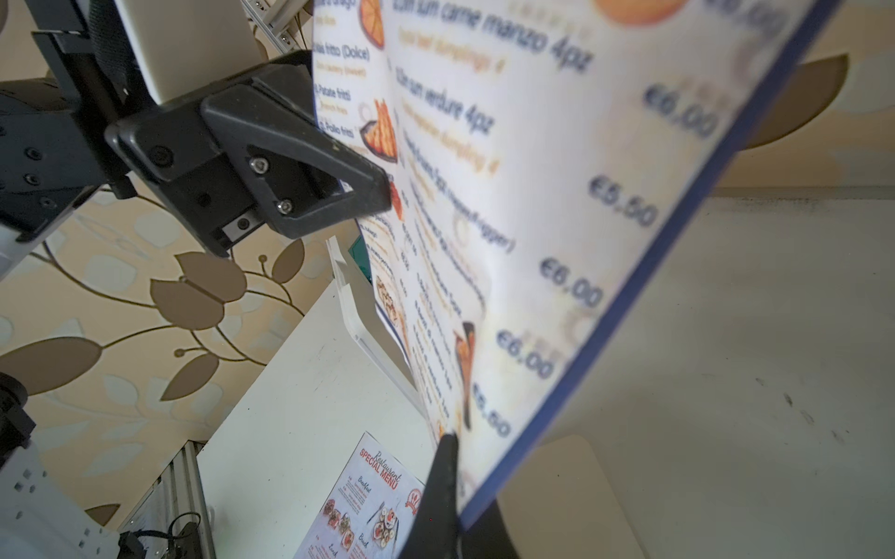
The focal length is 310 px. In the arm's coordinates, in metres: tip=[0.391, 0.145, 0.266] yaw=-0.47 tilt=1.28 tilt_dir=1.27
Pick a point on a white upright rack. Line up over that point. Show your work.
White upright rack: pixel (356, 300)
Spot straight below the gripper: (610, 546)
Gap right in the image ≈ -0.123 m
Gap up in the image ≈ 0.139 m
Image right, in the arm's axes = (cos(yaw), sin(yaw)) = (cos(-0.47), sin(-0.47)) = (0.892, -0.453)
Image up, in the arm's axes = (-sin(yaw), cos(yaw)) = (0.453, 0.892)
Move = gap right * image right + gap up * image up = -0.123 * (0.892, -0.453) + 0.139 * (0.453, 0.892) = (-0.047, 0.180) m
Goal = tip + move = (0.391, 0.145) + (-0.047, 0.180) = (0.344, 0.325) m
Distance to move = sqrt((-0.047)^2 + 0.180^2) = 0.186 m
Lined up before the move (within 0.02 m)? 0.186 >= 0.02, so no
